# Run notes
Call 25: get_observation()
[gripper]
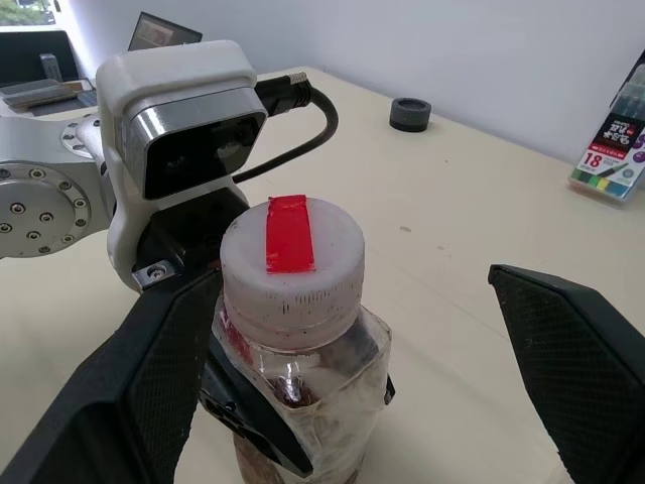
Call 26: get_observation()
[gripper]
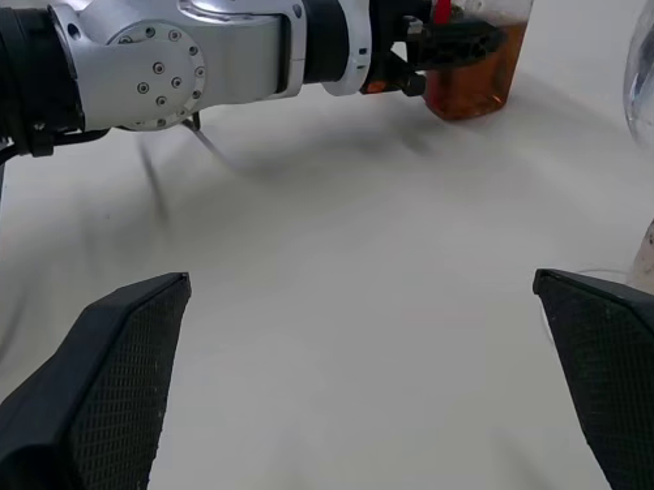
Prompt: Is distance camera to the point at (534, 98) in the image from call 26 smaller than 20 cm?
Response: No.

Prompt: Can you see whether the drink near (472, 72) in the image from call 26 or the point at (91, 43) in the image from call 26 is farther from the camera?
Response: The drink near (472, 72) in the image from call 26.

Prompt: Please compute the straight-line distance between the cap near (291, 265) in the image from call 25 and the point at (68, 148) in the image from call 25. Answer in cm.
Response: Around 16.3 cm.

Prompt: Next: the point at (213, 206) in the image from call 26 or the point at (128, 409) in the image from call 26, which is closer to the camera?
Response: The point at (128, 409) in the image from call 26.

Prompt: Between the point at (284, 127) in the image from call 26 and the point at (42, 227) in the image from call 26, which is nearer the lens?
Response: The point at (42, 227) in the image from call 26.

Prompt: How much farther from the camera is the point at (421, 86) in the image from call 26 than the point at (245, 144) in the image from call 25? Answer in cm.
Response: 18.8 cm.

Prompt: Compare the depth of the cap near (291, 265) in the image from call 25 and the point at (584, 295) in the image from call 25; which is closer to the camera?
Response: The point at (584, 295) in the image from call 25.

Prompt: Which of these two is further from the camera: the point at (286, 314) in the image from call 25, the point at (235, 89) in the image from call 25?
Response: The point at (235, 89) in the image from call 25.

